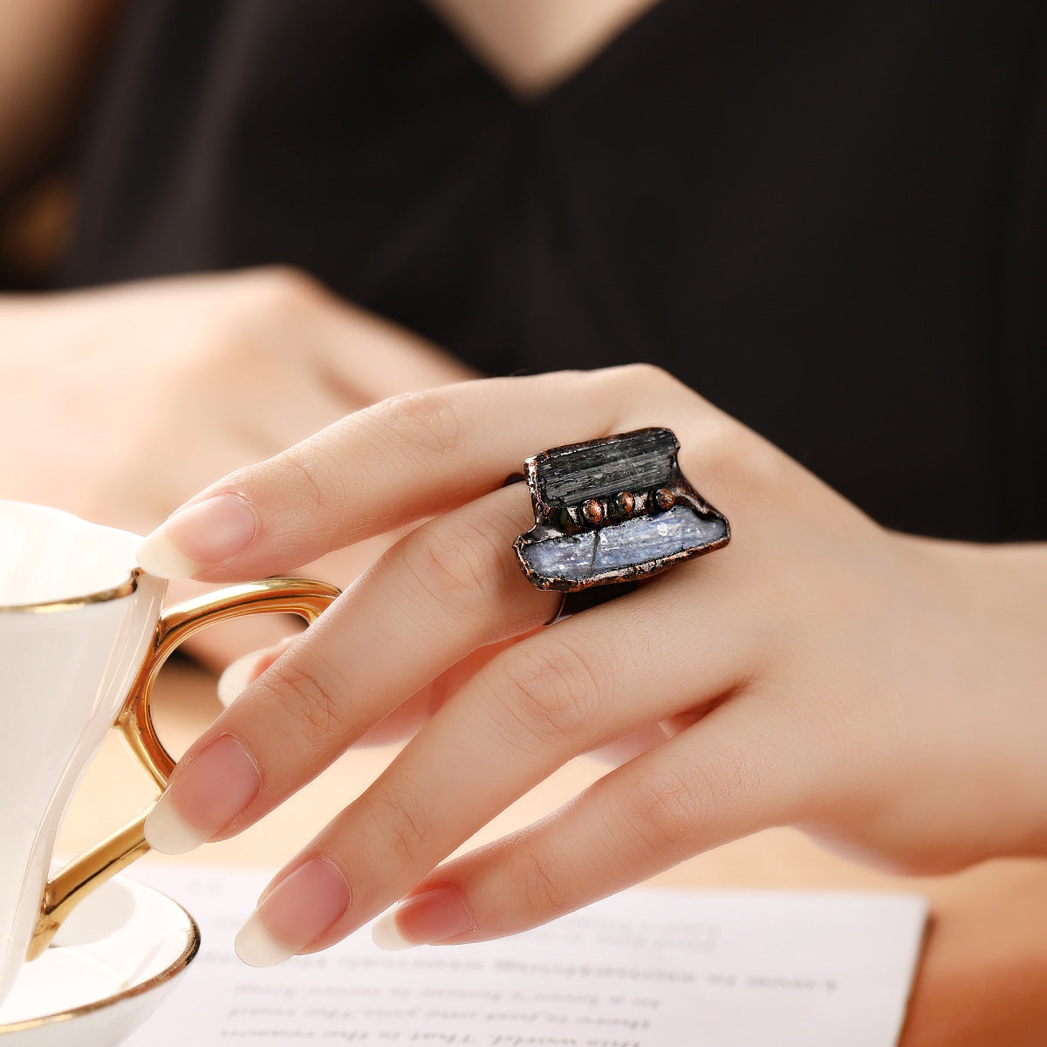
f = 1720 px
The width of the large statement ring located at (613, 513) is 1.1 inches.
Comparing the real dimensions of the raw blue kyanite stone located at (624, 544) and the gold cup handle located at (146, 732), the bigger is the gold cup handle.
Physically, the dark rough crystal located at (607, 467) is about 0.8 inches in length.
